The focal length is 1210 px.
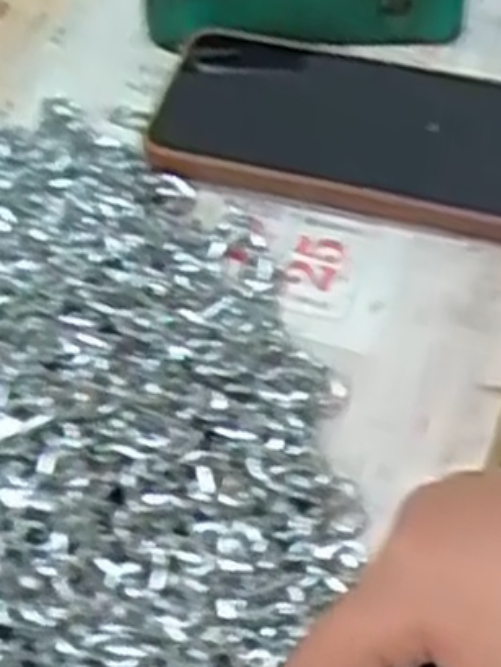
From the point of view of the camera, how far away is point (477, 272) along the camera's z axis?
0.439 meters

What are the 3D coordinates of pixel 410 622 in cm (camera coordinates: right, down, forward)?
(3.8, 6.9, 28.5)

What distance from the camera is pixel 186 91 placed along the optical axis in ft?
1.713

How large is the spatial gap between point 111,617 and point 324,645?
0.215ft

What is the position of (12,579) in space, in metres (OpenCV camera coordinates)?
(-0.064, 0.066, 0.322)

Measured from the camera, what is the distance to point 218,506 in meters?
0.355

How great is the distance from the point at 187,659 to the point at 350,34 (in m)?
0.293

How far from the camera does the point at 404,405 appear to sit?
1.335 ft

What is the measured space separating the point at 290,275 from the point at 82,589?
6.23 inches

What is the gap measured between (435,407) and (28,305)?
0.139m

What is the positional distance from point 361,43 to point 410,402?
0.185 meters

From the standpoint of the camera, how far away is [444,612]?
28.3 cm

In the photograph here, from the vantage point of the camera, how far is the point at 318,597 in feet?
1.155

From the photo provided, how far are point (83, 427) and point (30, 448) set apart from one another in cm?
1.7

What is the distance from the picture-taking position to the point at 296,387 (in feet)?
1.310

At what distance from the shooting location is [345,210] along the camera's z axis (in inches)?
18.09

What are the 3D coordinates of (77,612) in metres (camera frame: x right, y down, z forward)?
(-0.047, 0.076, 0.327)

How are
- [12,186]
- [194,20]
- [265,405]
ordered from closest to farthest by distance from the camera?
[265,405]
[12,186]
[194,20]

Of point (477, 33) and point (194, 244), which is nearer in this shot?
point (194, 244)

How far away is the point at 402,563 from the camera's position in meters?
0.290

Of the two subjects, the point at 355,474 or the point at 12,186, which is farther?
the point at 12,186

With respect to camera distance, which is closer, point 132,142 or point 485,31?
point 132,142

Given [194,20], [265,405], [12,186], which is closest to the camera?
[265,405]
